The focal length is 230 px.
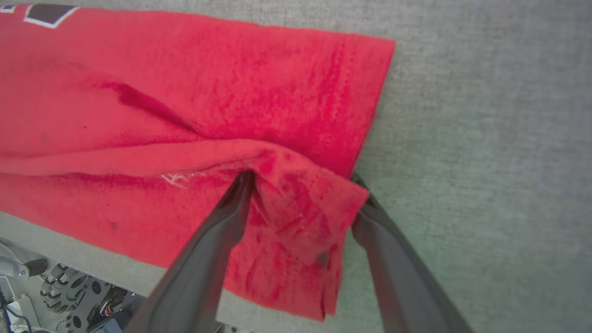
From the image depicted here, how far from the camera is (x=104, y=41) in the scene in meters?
0.10

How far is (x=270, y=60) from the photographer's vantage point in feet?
0.30

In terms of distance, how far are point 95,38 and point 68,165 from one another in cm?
7.0

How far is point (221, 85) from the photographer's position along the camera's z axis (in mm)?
98

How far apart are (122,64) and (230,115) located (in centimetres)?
6.0

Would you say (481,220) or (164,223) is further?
(164,223)

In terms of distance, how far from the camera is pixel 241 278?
0.372 ft

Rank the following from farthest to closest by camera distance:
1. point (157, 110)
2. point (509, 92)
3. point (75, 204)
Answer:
point (75, 204) > point (157, 110) > point (509, 92)

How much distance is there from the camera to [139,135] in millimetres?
110

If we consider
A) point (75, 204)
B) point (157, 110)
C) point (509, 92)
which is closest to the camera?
point (509, 92)

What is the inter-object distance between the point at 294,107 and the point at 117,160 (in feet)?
0.31

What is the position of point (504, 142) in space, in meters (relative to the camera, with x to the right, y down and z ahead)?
(0.079, -0.008, 0.081)

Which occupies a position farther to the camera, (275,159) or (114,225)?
(114,225)

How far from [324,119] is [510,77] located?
0.227 feet

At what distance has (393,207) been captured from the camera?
0.09 m

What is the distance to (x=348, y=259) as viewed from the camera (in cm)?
10.4

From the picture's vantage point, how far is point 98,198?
12.9 centimetres

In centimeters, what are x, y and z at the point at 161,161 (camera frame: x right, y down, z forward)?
(-6.3, -0.1, 10.5)

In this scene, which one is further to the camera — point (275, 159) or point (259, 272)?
point (259, 272)

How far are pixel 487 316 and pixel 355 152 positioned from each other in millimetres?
91

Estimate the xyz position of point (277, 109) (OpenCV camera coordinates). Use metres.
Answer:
(-0.007, -0.023, 0.094)

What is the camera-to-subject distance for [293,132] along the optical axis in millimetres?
94

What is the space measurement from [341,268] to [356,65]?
0.09 m
